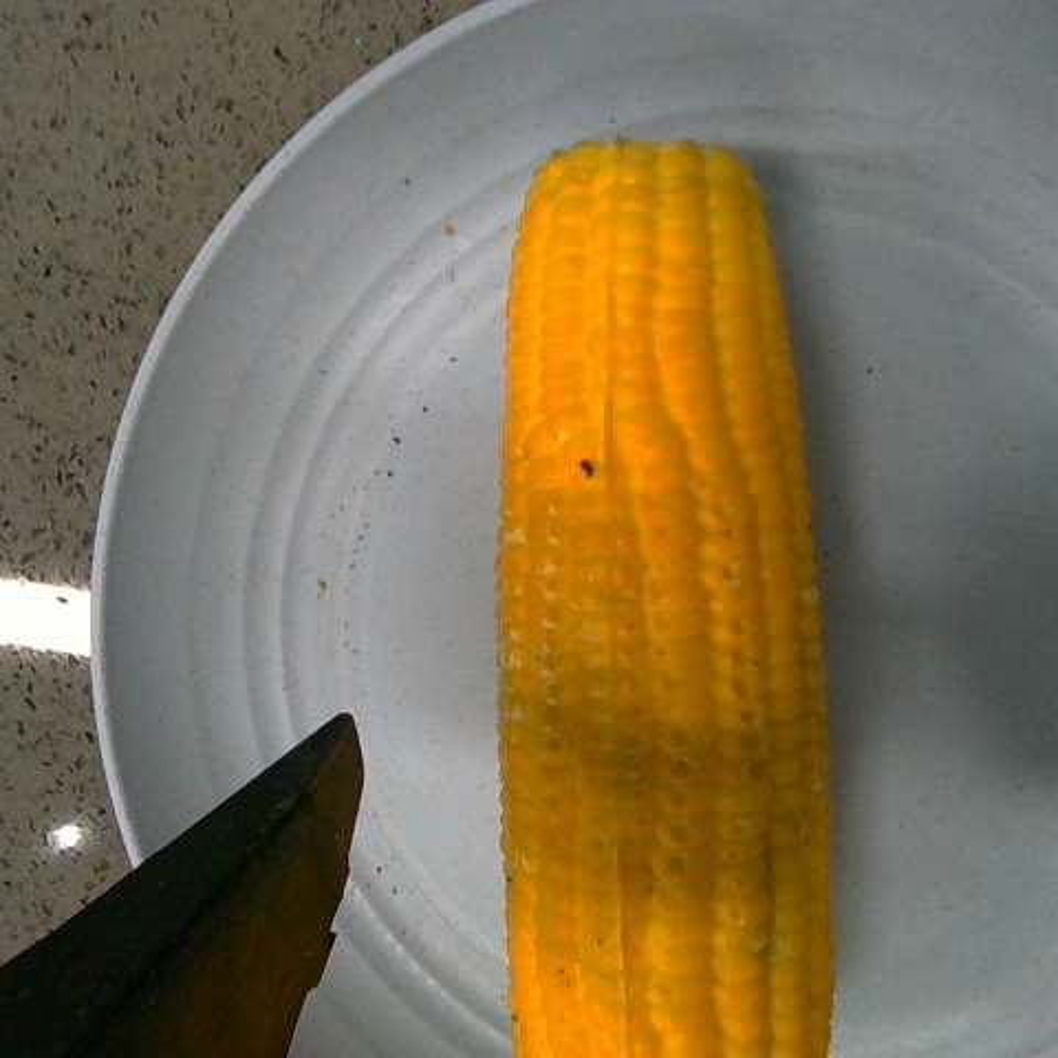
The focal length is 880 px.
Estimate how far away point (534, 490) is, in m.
0.118
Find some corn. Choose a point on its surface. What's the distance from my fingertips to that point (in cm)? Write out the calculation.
Where the fingertips would meet: at (704, 737), depth ≈ 10.0 cm
Corn: at (662, 695), depth ≈ 11.2 cm
Forward = object depth - fingertip depth = 11.2 - 10.0 = 1.2 cm
Right of the fingertips ≈ -0.4 cm
Down from the fingertips ≈ -0.3 cm
Distance = √(forward² + right² + down²) = √(1.2² + (-0.4)² + (-0.3)²) = 1.3 cm
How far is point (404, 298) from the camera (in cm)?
15.3
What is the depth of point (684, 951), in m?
0.113
